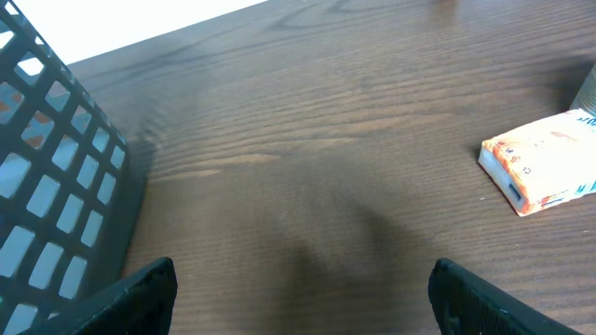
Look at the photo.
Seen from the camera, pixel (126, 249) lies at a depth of 26.6 cm.
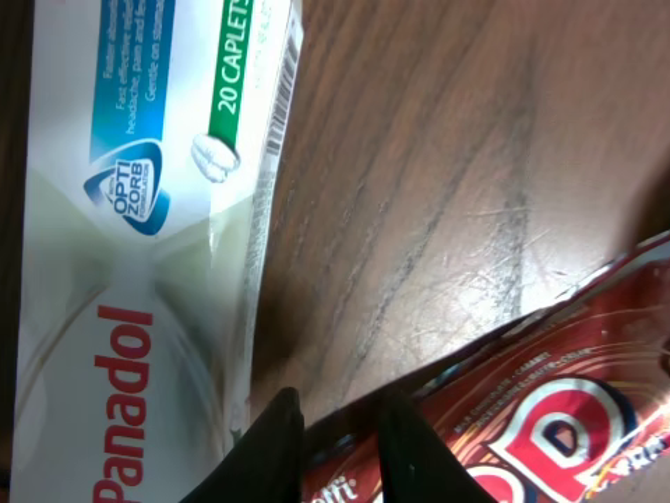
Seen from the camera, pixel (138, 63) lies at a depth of 8.2 cm.
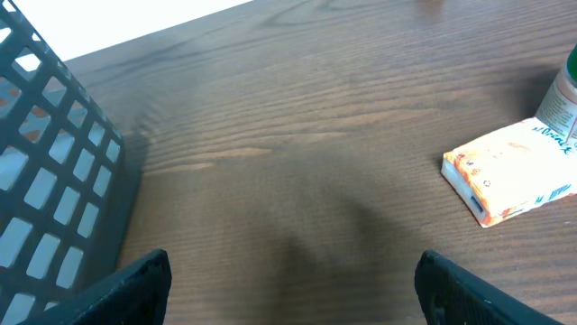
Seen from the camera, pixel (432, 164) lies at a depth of 23.6 cm.
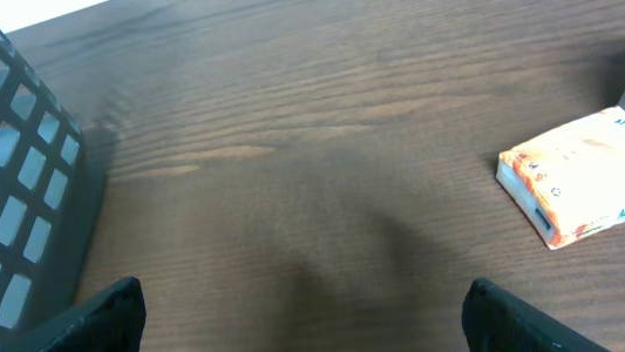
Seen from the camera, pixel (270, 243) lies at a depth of 24.5 cm.
